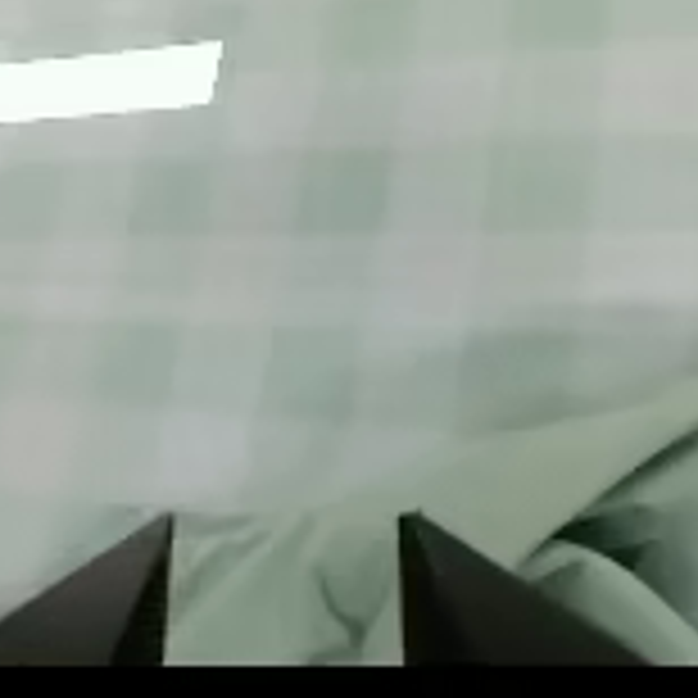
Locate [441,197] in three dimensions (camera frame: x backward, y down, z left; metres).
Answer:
(-0.411, -0.060, -0.036)

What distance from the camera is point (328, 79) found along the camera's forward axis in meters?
0.446

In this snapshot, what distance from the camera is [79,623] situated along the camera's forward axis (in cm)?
14.1

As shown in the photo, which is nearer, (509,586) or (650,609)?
(509,586)

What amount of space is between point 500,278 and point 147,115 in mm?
187

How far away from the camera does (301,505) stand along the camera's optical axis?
15.01 inches

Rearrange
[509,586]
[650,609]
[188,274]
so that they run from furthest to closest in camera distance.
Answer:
[188,274] → [650,609] → [509,586]

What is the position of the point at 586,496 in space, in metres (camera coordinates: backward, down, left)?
(-0.345, 0.048, -0.077)

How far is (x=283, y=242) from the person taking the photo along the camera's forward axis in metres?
0.426

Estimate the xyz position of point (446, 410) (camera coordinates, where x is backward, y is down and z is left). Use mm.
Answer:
(-379, 22, -35)

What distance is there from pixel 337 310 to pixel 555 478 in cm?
10.8

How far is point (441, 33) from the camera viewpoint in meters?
0.436

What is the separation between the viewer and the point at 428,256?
1.323 feet

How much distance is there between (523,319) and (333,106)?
12.9 centimetres

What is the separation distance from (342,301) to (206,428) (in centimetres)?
7.3

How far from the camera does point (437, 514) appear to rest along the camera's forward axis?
36.0cm

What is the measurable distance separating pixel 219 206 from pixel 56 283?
8.2 centimetres

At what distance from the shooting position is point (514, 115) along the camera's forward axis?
412 mm

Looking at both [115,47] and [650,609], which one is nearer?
[650,609]

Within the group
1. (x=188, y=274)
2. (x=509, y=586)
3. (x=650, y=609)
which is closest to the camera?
(x=509, y=586)

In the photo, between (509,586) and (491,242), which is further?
(491,242)

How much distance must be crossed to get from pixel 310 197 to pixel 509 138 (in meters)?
0.083

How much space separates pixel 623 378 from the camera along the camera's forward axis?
364mm
